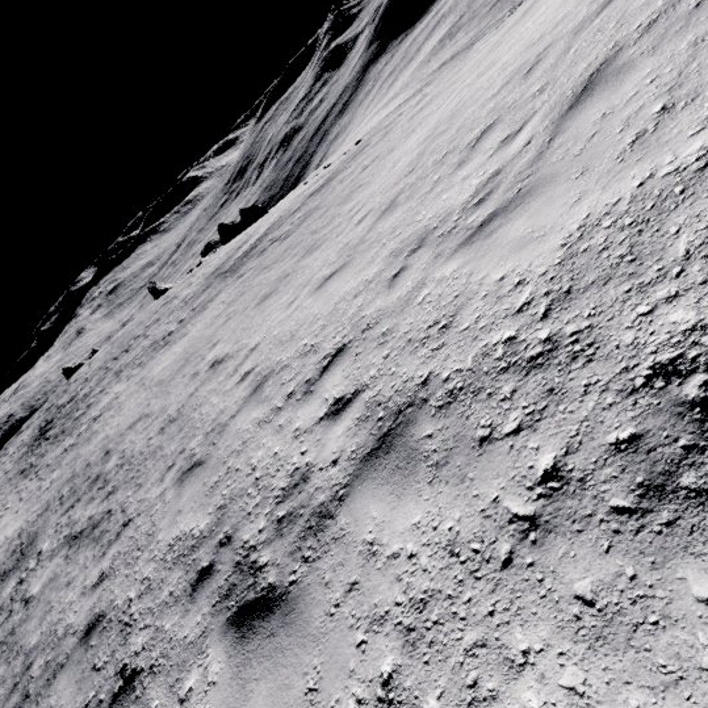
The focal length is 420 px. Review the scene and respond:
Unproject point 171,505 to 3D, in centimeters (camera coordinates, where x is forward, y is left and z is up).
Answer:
(668, 284, -237)

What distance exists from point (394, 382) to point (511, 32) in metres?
10.4

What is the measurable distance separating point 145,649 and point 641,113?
268 inches

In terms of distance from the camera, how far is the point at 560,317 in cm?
255

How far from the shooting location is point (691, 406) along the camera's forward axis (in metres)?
1.67

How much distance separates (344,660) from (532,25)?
10594 millimetres

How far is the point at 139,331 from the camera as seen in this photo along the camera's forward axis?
32.2 meters

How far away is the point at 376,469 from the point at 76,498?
13.9 metres

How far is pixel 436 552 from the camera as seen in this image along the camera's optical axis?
2.29 metres

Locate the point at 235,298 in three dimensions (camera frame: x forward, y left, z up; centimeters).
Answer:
(1534, 421, 197)

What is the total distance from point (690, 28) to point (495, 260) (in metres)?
2.37

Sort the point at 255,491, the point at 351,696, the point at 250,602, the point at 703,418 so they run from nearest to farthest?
the point at 703,418 < the point at 351,696 < the point at 250,602 < the point at 255,491

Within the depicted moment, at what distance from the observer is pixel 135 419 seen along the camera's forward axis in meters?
14.3

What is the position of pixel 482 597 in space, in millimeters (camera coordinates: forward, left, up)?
(1929, -608, -1144)

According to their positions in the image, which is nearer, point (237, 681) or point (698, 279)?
point (698, 279)

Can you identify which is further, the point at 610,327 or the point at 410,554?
the point at 410,554

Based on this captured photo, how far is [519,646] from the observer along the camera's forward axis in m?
1.68

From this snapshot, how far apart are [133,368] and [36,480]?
7.93 m

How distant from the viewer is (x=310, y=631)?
2737 mm

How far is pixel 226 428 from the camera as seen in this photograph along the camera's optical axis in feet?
22.7

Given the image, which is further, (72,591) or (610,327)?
(72,591)

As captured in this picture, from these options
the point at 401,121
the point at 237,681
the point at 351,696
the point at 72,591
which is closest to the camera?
the point at 351,696

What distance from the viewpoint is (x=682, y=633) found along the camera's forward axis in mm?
1308
